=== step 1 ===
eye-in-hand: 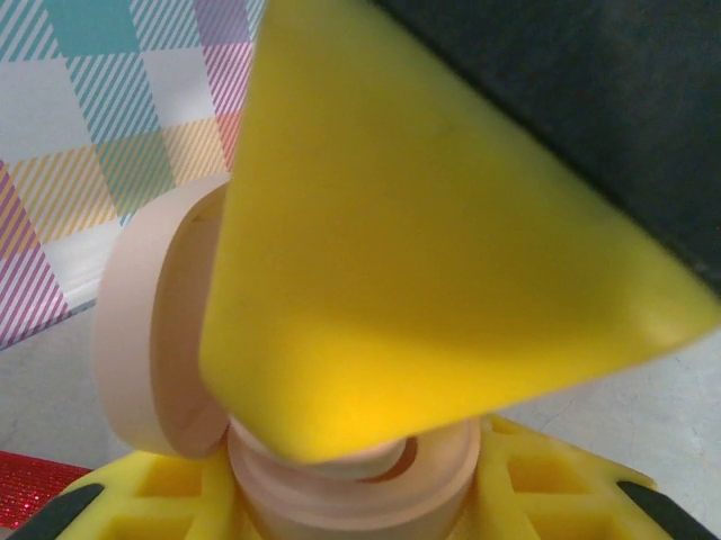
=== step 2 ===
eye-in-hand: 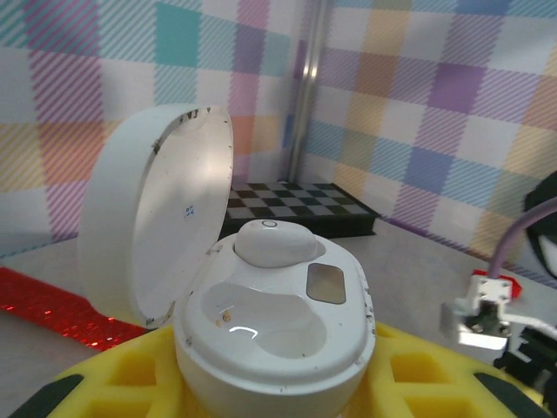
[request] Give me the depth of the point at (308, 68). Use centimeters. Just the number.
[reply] 84.4
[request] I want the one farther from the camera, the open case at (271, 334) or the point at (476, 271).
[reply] point at (476, 271)
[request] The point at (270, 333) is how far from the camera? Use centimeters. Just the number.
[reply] 6.2
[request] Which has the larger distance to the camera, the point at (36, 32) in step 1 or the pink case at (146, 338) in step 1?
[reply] point at (36, 32) in step 1
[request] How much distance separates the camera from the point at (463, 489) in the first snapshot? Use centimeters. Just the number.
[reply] 6.0
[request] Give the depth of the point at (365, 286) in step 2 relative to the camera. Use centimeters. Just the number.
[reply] 8.1
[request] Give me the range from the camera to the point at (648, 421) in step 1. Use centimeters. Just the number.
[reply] 31.9
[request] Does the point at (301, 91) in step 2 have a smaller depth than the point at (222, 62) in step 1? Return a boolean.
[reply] false
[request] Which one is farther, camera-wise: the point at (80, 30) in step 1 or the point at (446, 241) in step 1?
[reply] point at (80, 30) in step 1
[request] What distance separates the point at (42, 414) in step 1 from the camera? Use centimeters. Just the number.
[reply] 35.8
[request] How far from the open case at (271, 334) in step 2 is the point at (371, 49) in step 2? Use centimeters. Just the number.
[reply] 83.6
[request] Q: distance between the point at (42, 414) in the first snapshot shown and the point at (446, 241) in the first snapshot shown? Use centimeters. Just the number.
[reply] 43.7
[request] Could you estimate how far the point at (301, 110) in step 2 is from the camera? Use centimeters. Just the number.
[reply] 88.3
